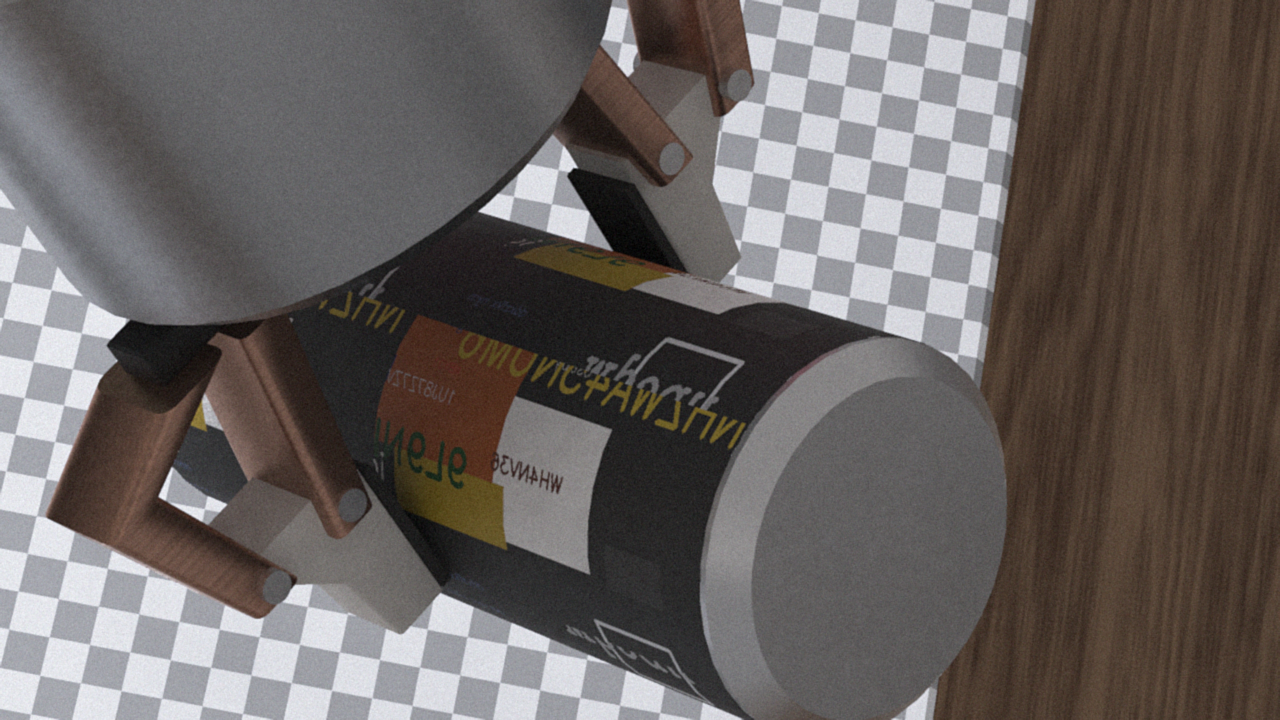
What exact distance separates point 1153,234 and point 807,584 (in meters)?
1.196

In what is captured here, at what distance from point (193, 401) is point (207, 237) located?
0.030 metres

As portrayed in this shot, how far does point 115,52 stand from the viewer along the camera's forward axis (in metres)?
0.444

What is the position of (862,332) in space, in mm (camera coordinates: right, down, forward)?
(28, -3, 487)

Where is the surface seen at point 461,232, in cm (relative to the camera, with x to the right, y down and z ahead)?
(-2.5, -1.8, 53.6)

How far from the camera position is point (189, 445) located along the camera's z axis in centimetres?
56.1

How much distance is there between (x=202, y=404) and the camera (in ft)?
1.813

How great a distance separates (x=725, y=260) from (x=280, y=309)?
91mm

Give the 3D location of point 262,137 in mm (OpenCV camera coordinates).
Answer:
(-44, -26, 452)

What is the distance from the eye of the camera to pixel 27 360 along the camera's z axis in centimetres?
84.6

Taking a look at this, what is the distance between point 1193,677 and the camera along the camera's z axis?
62.20 inches

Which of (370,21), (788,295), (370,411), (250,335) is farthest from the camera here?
(788,295)

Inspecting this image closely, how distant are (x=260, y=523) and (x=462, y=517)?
0.088ft

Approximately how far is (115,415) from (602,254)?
74 millimetres

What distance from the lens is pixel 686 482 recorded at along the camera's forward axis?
0.476 metres

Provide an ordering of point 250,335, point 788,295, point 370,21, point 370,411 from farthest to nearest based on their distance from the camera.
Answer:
point 788,295 > point 370,411 > point 250,335 > point 370,21

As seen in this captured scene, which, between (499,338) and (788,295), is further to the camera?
(788,295)

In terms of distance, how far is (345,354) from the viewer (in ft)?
1.733

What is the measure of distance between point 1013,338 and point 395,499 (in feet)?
3.725

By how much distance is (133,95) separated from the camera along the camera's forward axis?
44.8cm

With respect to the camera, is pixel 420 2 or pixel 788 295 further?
pixel 788 295

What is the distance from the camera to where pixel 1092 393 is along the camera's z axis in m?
1.624

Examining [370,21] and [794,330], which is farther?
[794,330]
